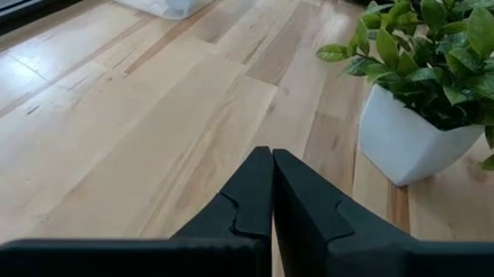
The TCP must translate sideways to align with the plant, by 5 inches right.
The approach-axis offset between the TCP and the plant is 5 inches.
